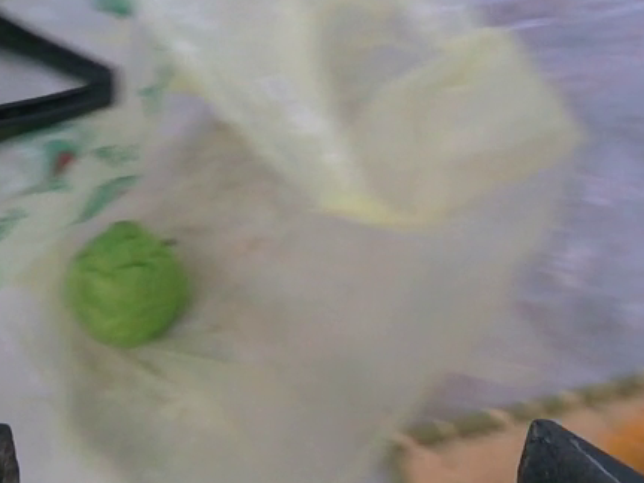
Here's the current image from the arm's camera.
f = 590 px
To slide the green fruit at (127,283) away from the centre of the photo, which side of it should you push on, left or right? Right
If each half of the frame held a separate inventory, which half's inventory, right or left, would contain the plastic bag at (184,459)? Left
